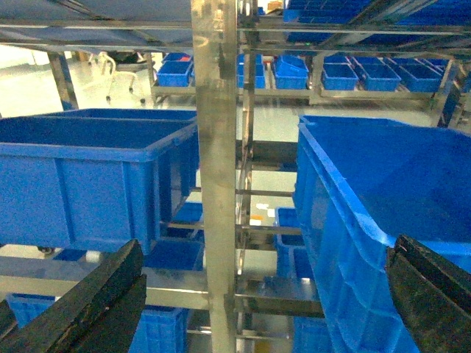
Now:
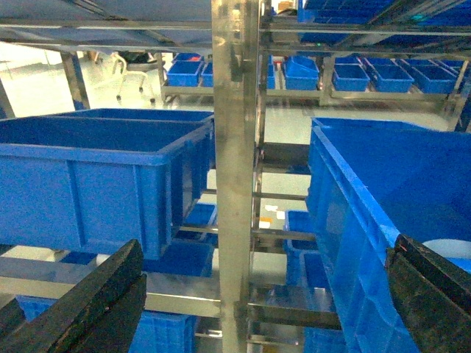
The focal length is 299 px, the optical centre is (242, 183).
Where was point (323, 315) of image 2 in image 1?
[309, 304]
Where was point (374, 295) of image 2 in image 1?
[352, 280]
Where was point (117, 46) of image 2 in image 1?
[105, 46]
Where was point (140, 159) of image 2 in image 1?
[127, 156]
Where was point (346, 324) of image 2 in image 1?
[327, 310]
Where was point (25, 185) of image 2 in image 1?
[13, 184]
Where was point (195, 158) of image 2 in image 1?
[183, 156]
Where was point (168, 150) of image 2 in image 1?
[155, 147]
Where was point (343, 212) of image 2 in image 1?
[325, 204]
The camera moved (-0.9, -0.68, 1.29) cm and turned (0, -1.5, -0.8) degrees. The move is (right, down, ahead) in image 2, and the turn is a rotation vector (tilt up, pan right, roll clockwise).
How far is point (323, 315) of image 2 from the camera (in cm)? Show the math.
Same point in image 1: (309, 304)
Lens distortion: small
Corrected for the turn = (309, 304) rotated by (0, 1.5, 0.8) degrees = (316, 306)
Disparity in y = 306 - 315 = -9 px, too small to triangulate
Depth: about 40.3 cm
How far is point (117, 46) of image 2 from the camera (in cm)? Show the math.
Same point in image 1: (105, 46)
Lens distortion: small
Corrected for the turn = (105, 46) rotated by (0, 1.5, 0.8) degrees = (116, 46)
Disparity in x = 116 - 117 = -1 px, too small to triangulate
Depth: about 76.4 cm
